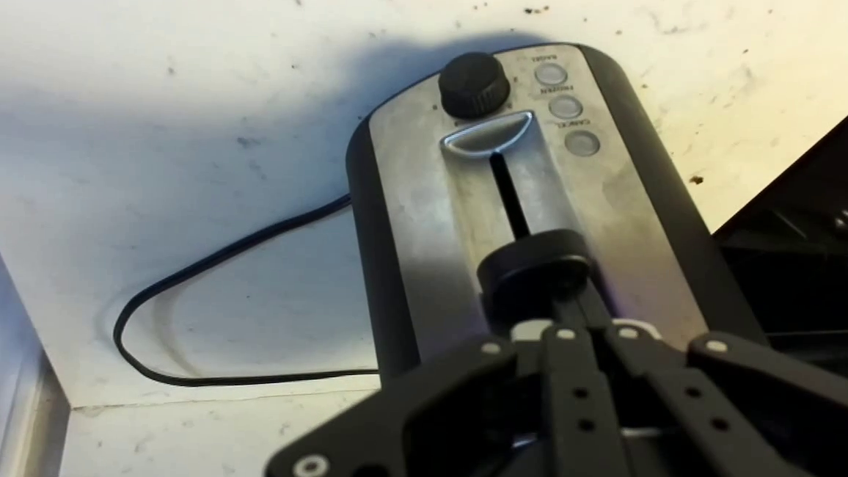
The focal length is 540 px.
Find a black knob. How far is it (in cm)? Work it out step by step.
Position in the image: (474, 82)
Edges: (441, 95), (505, 74)
Span in pixels = √((505 − 441)² + (95 − 74)²) = 67 px
Physical span ≈ 2.6 cm
Distance from the camera = focal length × physical span / span in pixels = 540 × 2.6 / 67 = 21.0 cm
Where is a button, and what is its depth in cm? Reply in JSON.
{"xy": [582, 141], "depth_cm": 19.9}
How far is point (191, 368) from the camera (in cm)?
44.4
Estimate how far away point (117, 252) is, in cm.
31.0
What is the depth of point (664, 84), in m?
0.30
